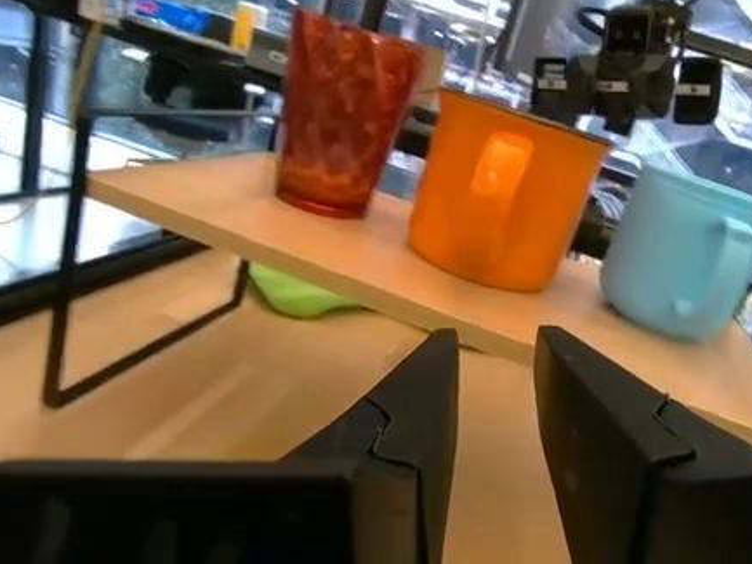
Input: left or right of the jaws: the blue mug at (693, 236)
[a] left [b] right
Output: [b]
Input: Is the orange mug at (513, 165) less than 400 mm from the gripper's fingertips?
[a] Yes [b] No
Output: [a]
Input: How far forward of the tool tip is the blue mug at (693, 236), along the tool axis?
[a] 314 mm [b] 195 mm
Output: [b]
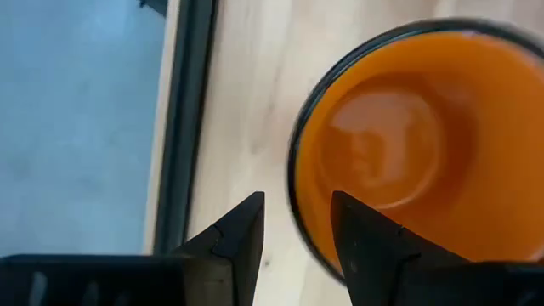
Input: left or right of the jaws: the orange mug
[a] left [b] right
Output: [b]
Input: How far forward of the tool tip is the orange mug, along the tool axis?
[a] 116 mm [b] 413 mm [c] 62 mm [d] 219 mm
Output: [c]
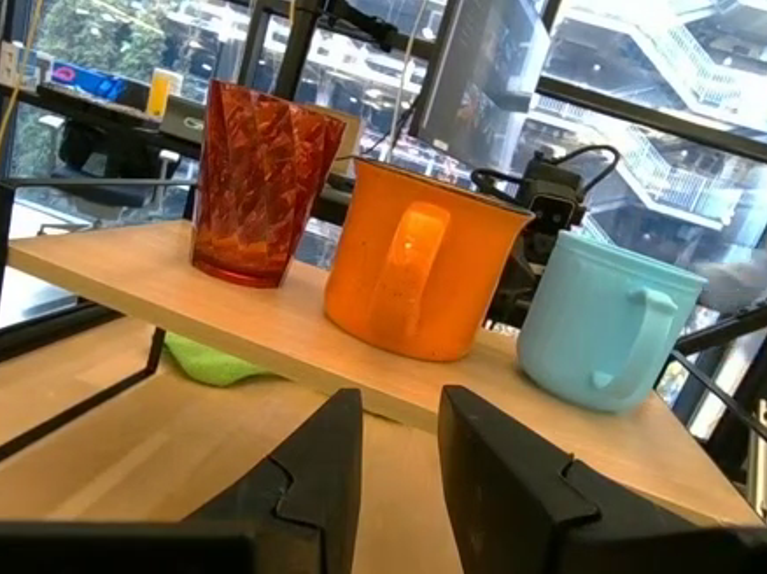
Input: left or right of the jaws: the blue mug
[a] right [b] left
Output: [a]
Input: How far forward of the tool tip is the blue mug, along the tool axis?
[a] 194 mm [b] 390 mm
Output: [a]
